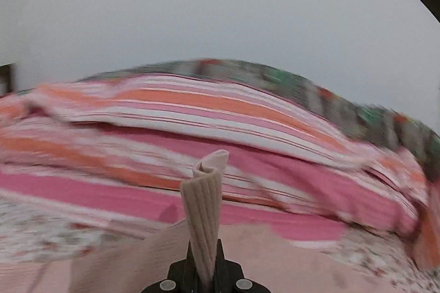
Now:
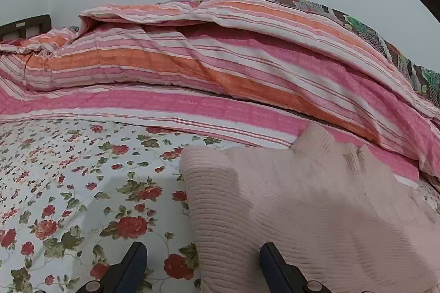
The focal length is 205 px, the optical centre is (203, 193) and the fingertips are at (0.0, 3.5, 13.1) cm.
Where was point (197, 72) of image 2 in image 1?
[105, 168]
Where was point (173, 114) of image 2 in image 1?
[88, 208]
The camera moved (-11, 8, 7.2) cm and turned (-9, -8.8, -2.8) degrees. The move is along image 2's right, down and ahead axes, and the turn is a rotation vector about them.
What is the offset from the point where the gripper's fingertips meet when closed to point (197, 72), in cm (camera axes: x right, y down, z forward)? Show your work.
Same point in image 1: (105, 168)
Lens distortion: too large to triangulate
Depth ~ 28.0 cm
Right of the camera ~ -1.0 cm
Down from the camera ~ -18.9 cm
From the fingertips = (right, down, depth) - fingertips = (-1.0, -18.9, 28.0) - (0.0, 3.5, 13.1) = (-1.0, -22.4, 14.9) cm
Is that point where the fingertips would close? no
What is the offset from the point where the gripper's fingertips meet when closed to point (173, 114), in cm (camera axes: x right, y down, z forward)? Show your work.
Same point in image 1: (88, 208)
Lens distortion: too large to triangulate
Depth ~ 27.4 cm
Right of the camera ~ -4.4 cm
Down from the camera ~ -11.3 cm
From the fingertips = (right, down, depth) - fingertips = (-4.4, -11.3, 27.4) - (0.0, 3.5, 13.1) = (-4.4, -14.8, 14.3) cm
Is that point where the fingertips would close? no
